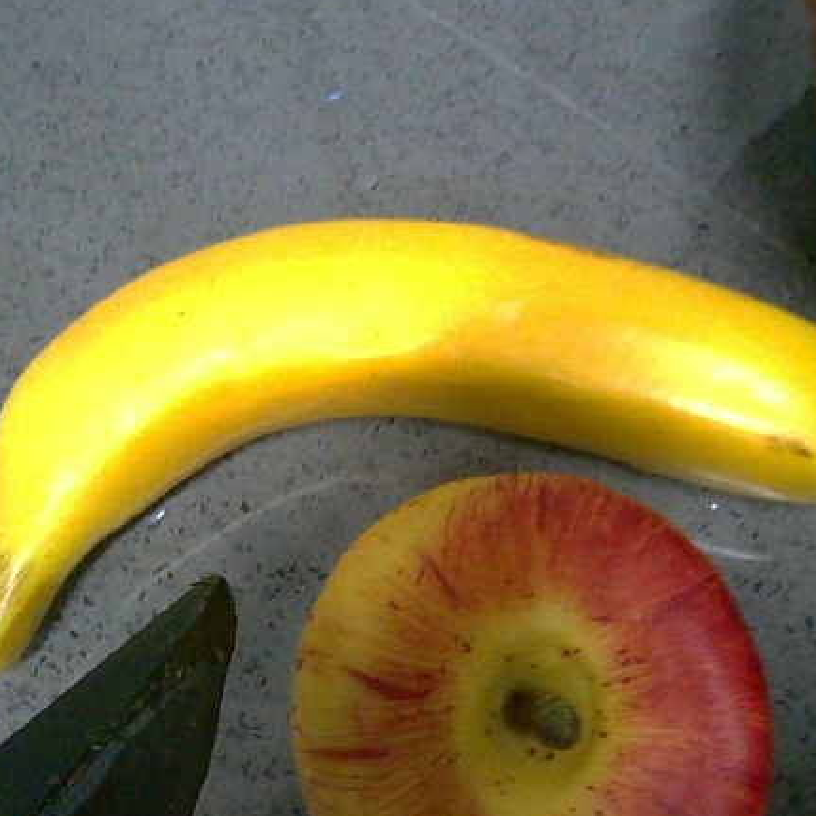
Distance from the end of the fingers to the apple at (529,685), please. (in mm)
15 millimetres

